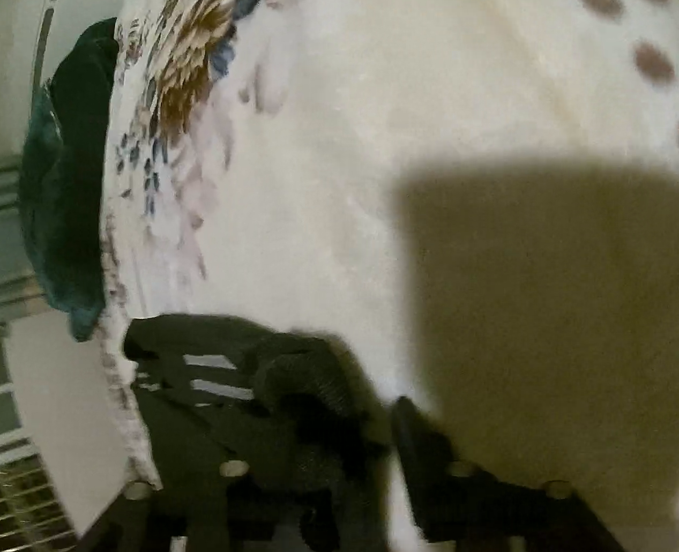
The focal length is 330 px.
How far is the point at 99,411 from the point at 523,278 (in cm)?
163.3

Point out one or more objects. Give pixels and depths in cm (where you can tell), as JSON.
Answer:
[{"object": "bed", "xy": [327, 134], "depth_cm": 12.2}, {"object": "dark green cloth", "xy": [70, 181]}]

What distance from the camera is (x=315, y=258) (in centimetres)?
13.5

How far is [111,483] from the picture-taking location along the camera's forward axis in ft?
3.361

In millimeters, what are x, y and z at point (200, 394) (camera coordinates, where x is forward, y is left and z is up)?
(210, 100, -82)

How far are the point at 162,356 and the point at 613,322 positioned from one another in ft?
0.927

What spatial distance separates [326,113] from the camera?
12.1cm

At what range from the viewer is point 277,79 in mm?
138

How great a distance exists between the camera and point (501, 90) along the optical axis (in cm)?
7.5

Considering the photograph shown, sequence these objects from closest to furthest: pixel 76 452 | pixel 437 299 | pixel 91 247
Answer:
1. pixel 437 299
2. pixel 91 247
3. pixel 76 452

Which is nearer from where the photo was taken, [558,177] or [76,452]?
[558,177]

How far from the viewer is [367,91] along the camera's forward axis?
0.348 ft

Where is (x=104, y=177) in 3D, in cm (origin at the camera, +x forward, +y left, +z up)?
(51.6, 46.2, 21.3)

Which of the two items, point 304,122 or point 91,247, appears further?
point 91,247

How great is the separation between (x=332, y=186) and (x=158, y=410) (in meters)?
0.269

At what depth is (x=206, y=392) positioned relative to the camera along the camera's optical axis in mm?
202

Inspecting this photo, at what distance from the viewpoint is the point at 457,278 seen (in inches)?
3.69

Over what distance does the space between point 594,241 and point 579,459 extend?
64mm
